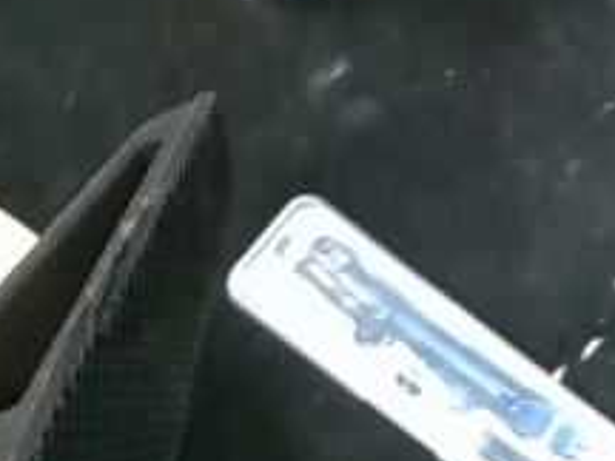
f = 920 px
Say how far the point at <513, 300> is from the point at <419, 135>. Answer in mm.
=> around 58 millimeters
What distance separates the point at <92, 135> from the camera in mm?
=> around 276 millimeters
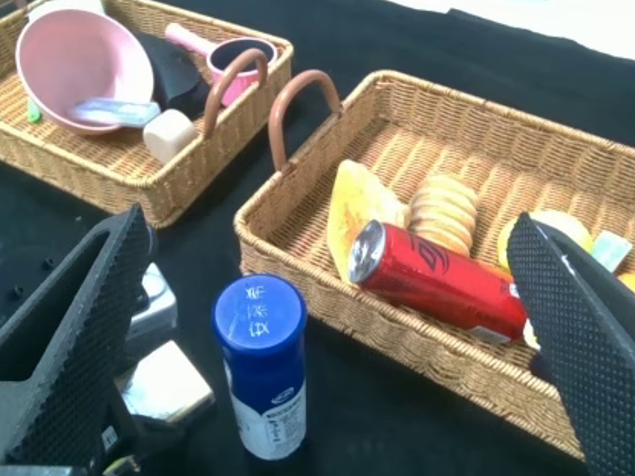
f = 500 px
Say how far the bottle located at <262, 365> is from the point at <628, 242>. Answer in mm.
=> around 398 millimeters
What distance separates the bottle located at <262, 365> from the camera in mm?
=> around 252 millimeters
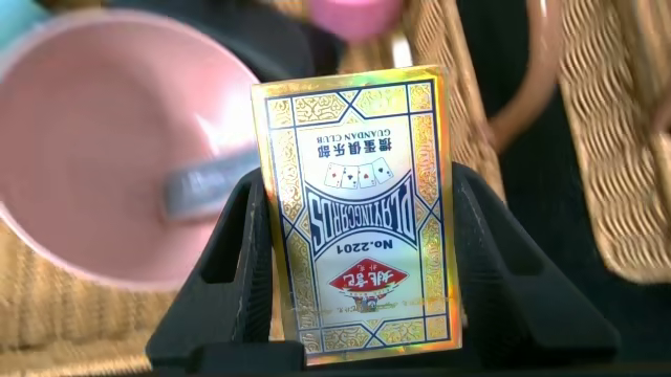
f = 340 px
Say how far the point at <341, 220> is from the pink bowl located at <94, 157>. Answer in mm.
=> around 181 millimeters
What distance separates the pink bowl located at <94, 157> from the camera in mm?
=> around 205 millimeters
